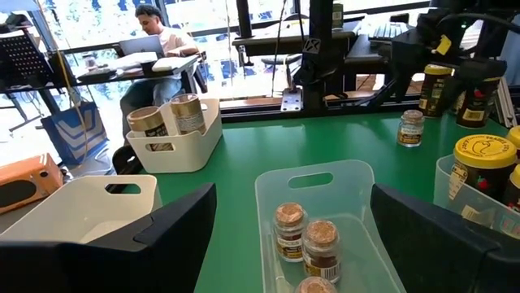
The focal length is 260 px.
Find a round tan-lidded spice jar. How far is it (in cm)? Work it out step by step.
Pixel: (291, 215)
Edge pixels: (290, 203), (290, 261)
Span in the image = 261 - 203 = 58 px
Physical span ≈ 6.4 cm
Distance from the camera = focal length · physical span / span in the image = 260 · 6.4 / 58 = 28.7 cm
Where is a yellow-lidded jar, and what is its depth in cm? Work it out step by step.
Pixel: (484, 151)
Edge pixels: (482, 191), (484, 134)
Span in the image = √((484 - 482)² + (191 - 134)²) = 57 px
Physical span ≈ 6.2 cm
Distance from the camera = focal length · physical span / span in the image = 260 · 6.2 / 57 = 28.3 cm
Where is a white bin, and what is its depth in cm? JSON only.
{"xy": [82, 212], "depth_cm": 37.3}
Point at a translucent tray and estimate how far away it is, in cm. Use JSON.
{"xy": [335, 200], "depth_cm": 34.5}
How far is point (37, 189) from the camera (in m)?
1.996
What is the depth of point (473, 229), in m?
0.066
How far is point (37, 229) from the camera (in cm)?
31.4
